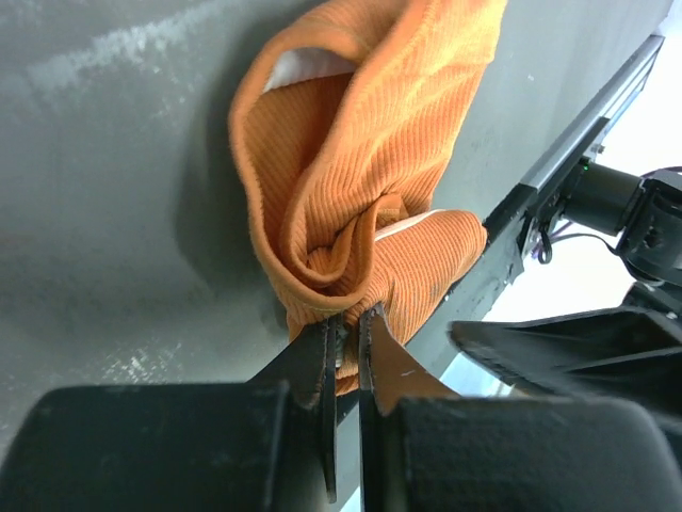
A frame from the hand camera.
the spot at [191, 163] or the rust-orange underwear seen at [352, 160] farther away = the rust-orange underwear seen at [352, 160]
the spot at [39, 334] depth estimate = 8.5 cm
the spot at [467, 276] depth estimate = 31.9 cm
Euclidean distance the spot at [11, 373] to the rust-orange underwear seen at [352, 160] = 9.2 cm
